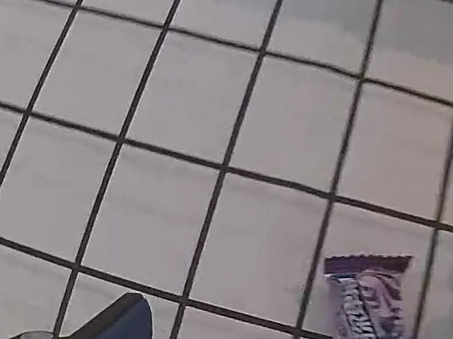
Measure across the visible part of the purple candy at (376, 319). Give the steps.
Physical span ≈ 2.4 cm
Edges: (333, 323), (404, 318)
Span in pixels = √((404 − 333)² + (323 − 318)²) = 71 px
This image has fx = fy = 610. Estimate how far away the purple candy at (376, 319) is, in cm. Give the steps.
Distance from the camera = focal length × physical span ÷ span in pixels = 610 × 2.4 ÷ 71 = 20.6 cm
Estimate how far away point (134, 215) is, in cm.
19.8
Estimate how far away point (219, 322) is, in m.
0.189
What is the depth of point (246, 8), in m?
0.228
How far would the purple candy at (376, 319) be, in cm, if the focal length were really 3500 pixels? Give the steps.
Distance from the camera = focal length × physical span ÷ span in pixels = 3500 × 2.4 ÷ 71 = 118.3 cm
